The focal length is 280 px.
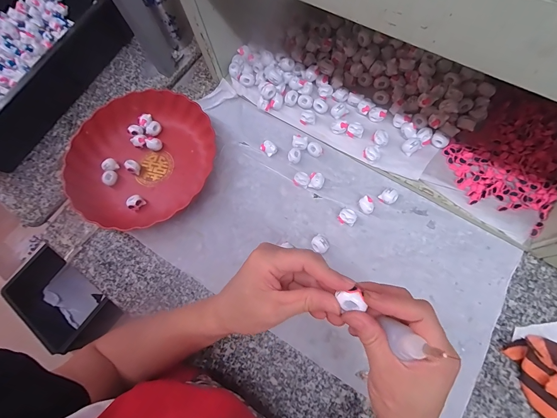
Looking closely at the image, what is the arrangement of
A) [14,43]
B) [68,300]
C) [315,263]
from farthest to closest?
[68,300] > [14,43] > [315,263]

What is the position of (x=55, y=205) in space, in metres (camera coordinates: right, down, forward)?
(-0.395, -0.006, 0.496)

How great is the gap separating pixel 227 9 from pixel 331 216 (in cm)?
36.9

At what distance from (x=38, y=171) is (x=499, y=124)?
0.787 m

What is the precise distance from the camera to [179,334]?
26.9 centimetres

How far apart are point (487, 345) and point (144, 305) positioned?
1.566 ft

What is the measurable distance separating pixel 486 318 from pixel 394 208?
0.608 ft

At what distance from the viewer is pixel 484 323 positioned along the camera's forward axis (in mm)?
375

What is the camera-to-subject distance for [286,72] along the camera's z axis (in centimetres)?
48.7

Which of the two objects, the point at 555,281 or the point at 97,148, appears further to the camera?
the point at 97,148

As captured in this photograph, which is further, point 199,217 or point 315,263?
point 199,217

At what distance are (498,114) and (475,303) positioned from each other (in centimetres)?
28.9

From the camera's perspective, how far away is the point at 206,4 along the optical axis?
41.3cm

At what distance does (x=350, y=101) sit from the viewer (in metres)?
0.472

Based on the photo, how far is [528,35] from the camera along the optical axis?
0.192 meters

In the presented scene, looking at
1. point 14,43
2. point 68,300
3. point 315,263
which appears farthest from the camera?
point 68,300

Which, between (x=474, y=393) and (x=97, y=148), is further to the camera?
(x=97, y=148)

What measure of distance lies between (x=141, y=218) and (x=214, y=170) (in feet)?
0.484

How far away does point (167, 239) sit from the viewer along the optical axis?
457 millimetres

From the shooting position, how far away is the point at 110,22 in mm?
537

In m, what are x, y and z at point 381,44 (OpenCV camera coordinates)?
(0.170, -0.273, 0.467)

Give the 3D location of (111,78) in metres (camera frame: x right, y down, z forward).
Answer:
(-0.335, -0.263, 0.565)

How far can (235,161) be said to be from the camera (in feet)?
1.592
